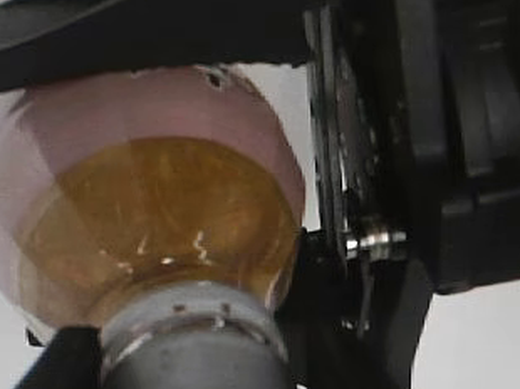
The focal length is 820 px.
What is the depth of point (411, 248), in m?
0.156
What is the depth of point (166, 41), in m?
0.141
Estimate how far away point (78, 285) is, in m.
0.132
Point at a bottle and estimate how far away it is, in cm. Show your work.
Location: (141, 193)
Edge pixels: (18, 308), (277, 303)
Size in pixels = √((277 − 18)² + (308 − 303)²) = 259 px
True size ≈ 4.5 cm
Distance = focal length × true size ÷ size in pixels = 820 × 4.5 ÷ 259 = 14.2 cm
